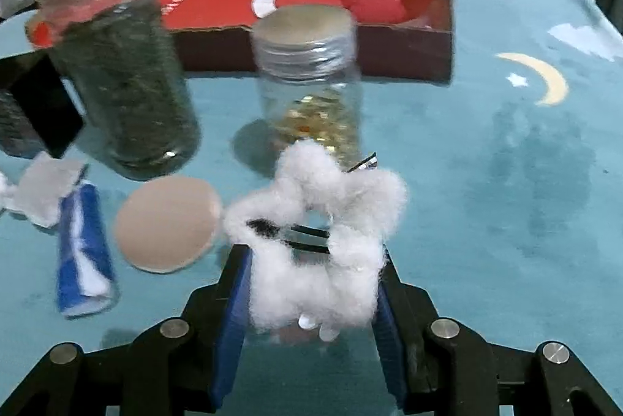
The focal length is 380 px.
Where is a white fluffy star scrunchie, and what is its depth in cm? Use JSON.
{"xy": [334, 292], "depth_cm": 9.8}
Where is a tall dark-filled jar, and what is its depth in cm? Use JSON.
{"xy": [100, 7], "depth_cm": 13.0}
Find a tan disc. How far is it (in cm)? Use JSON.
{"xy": [164, 226], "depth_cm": 16.2}
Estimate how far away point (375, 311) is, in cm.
9.3
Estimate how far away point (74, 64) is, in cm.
14.4
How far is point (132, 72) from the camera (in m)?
0.155
